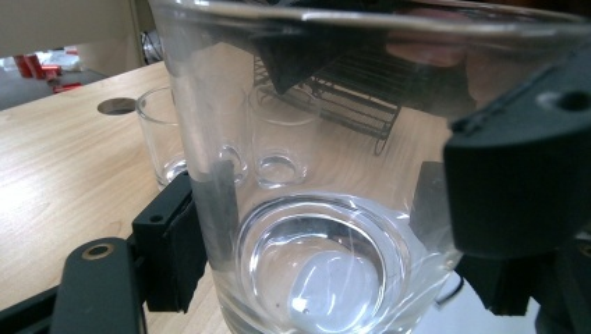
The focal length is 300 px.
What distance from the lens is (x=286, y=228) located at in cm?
10.0

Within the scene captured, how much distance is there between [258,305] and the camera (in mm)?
91

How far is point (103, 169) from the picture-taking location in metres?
0.293

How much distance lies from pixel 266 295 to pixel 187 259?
29 mm

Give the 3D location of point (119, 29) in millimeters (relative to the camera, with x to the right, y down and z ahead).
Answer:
(-936, -731, 1600)

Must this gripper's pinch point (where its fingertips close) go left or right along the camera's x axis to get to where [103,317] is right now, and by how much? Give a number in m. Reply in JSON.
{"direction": "left", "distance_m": 0.040}

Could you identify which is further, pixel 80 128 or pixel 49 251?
pixel 80 128

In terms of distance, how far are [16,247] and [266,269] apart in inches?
9.03

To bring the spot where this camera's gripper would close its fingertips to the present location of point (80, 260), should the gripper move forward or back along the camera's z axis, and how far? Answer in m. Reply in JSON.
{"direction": "back", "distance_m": 0.051}

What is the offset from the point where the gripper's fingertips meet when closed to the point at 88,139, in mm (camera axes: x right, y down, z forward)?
(-234, -37, 213)

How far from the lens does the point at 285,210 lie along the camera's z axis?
0.101 meters

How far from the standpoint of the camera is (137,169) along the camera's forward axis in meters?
0.298

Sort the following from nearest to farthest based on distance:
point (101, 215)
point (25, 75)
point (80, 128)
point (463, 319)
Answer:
point (463, 319) → point (101, 215) → point (80, 128) → point (25, 75)

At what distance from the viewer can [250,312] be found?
0.090m

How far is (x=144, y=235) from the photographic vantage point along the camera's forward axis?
0.068m

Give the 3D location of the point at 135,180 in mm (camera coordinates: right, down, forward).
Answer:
(-151, 13, 286)

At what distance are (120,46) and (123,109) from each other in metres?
1.712

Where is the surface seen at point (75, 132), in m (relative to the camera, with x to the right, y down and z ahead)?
(-0.244, -0.038, 0.334)

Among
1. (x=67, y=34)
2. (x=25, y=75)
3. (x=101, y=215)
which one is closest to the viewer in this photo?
(x=101, y=215)

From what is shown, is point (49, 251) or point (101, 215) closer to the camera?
point (49, 251)

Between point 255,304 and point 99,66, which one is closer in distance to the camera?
point 255,304

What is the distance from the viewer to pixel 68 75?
6.200ft

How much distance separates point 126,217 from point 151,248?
212 mm

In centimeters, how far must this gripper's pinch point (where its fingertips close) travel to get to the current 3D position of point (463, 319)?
17.6

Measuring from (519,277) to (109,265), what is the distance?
9.0 cm

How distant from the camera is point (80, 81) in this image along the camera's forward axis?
185.3 cm
